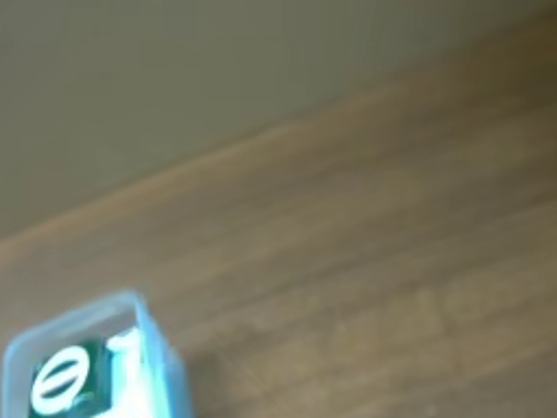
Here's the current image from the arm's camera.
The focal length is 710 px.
Estimate depth: the spot at pixel (184,390).
[A] 62.8 cm
[B] 29.4 cm
[C] 13.7 cm
Answer: A
camera distance: the spot at pixel (407,349) less than the spot at pixel (153,246)?
[A] Yes
[B] No
Answer: A
How far off is the spot at pixel (223,55) from whoever took this picture?
[A] 112.0 cm
[B] 75.3 cm
Answer: B
Check whether the distance from the camera to the spot at pixel (407,195) exceeds 100 cm.
[A] Yes
[B] No
Answer: B
Please tell me the depth of the spot at pixel (389,198) as seen from the camera.
[A] 23.1 cm
[B] 40.5 cm
[C] 70.9 cm
[D] 124.0 cm
Answer: C
Estimate the real-world distance between the spot at pixel (188,261) and the spot at pixel (223,55).
[A] 7.3 cm
[B] 15.0 cm
[C] 21.7 cm
[D] 10.4 cm
Answer: C
